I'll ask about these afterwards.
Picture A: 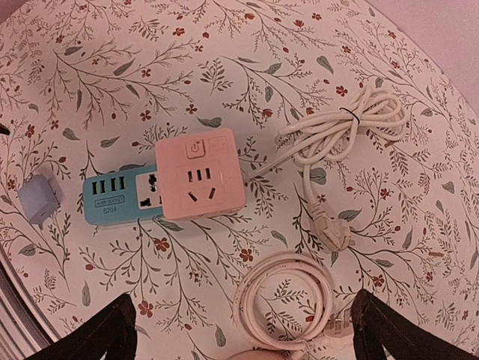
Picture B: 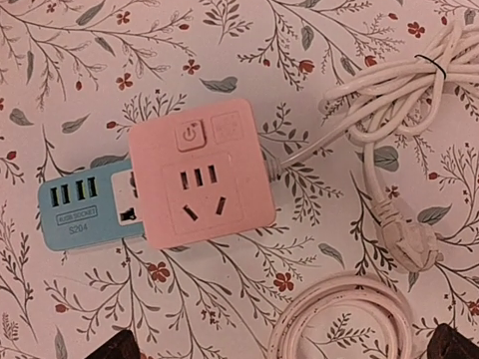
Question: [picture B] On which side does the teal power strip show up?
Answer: left

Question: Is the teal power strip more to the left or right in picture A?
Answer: left

